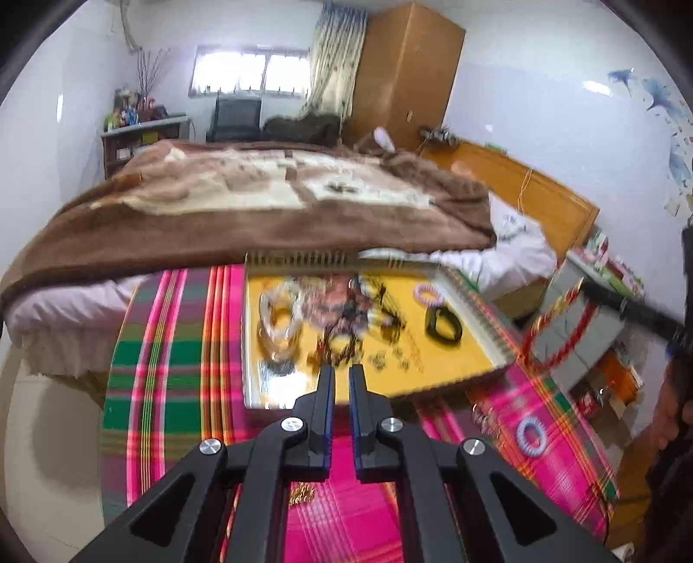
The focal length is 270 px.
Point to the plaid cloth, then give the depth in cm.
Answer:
(173, 368), 22.9 cm

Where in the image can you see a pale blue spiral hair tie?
[531,438]

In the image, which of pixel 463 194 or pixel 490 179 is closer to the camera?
pixel 463 194

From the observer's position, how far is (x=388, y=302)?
0.38 metres

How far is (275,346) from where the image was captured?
0.853 feet

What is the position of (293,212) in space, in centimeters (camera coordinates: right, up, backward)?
(-13.2, 24.0, -66.5)

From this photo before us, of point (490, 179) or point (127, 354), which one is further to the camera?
point (490, 179)

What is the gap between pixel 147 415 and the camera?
18.2 centimetres

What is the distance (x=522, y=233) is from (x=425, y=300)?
3.164 ft

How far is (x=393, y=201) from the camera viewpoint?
970mm

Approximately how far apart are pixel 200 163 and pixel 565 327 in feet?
5.32

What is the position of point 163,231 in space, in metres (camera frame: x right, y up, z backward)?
(-0.393, 0.156, -0.467)

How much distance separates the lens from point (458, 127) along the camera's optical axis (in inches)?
64.27

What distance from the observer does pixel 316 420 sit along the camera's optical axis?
0.08m

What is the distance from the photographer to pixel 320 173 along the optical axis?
1.12m

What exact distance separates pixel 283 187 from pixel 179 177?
37.8 centimetres

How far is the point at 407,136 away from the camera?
5.823ft

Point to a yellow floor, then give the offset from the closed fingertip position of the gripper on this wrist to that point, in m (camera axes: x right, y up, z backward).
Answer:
(472, 360), offset (0.175, -0.042, -0.195)

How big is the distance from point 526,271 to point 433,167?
3.084 feet

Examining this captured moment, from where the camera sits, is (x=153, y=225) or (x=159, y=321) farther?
(x=153, y=225)
